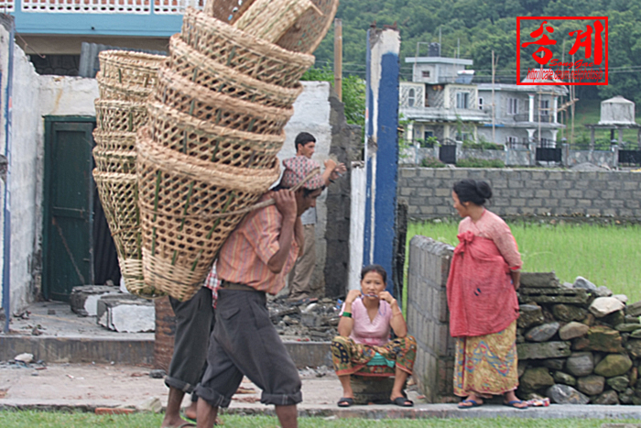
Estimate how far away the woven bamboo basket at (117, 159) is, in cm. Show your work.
Edge pixels: (93, 157), (135, 163)
Physical size ≈ 23.4 cm
Size in pixels = √((135 − 93)² + (163 − 157)²) = 42 px
Focal length ≈ 1460 px
Distance = focal length × physical size ÷ size in pixels = 1460 × 23.4 ÷ 42 = 813.4 cm
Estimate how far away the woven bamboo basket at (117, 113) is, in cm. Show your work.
Edge pixels: (95, 115), (147, 116)
Physical size ≈ 28.4 cm
Size in pixels = √((147 − 95)² + (116 − 115)²) = 52 px
Distance = focal length × physical size ÷ size in pixels = 1460 × 28.4 ÷ 52 = 797.4 cm
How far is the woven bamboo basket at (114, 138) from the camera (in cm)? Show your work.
Edge pixels: (93, 138), (135, 142)
Physical size ≈ 23.6 cm
Size in pixels = √((135 − 93)² + (142 − 138)²) = 42 px
Distance = focal length × physical size ÷ size in pixels = 1460 × 23.6 ÷ 42 = 820.4 cm
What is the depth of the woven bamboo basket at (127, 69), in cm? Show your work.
Edge pixels: (99, 52), (164, 60)
Physical size ≈ 37.1 cm
Size in pixels = √((164 − 99)² + (60 − 52)²) = 65 px
Distance = focal length × physical size ÷ size in pixels = 1460 × 37.1 ÷ 65 = 833.3 cm
